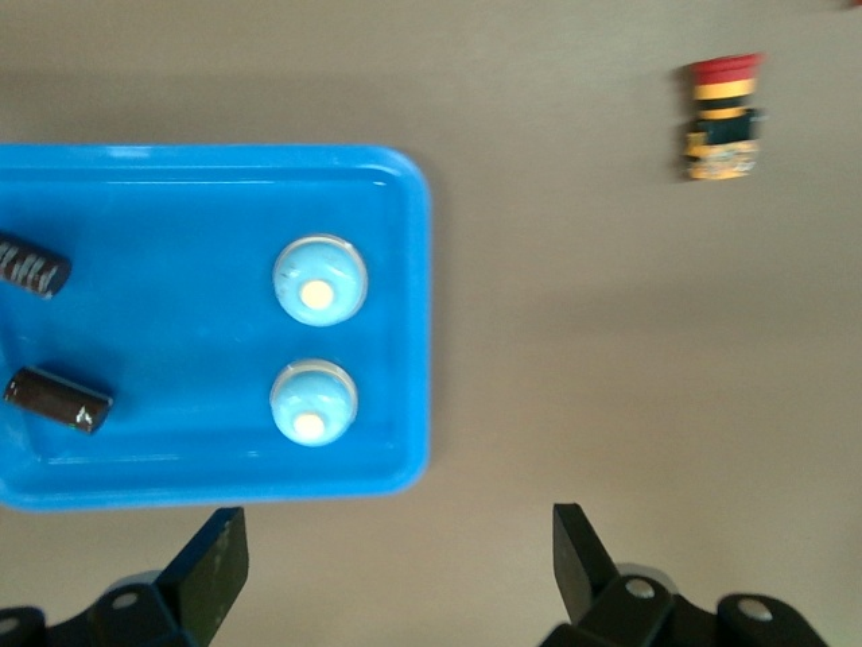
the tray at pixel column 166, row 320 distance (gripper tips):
294 mm
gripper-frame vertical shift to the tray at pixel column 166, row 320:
up by 38 mm
